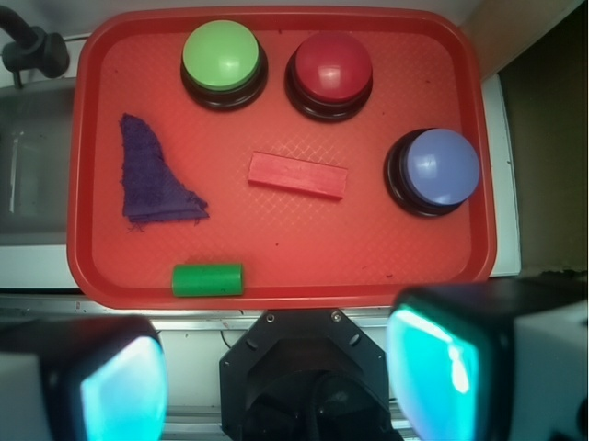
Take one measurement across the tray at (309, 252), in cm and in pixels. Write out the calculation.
Real size ≈ 40.8 cm
Opposite edges: (72, 158), (488, 158)
Size in the image = 488 − 72 = 416 px
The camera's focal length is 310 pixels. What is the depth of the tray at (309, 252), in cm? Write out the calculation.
Distance from the camera = focal length × real size ÷ size in the image = 310 × 40.8 ÷ 416 = 30.4 cm
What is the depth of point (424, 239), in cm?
29.7
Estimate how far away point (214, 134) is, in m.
0.301
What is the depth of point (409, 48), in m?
0.314
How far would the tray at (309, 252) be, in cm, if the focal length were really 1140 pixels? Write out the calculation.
Distance from the camera = focal length × real size ÷ size in the image = 1140 × 40.8 ÷ 416 = 111.8 cm
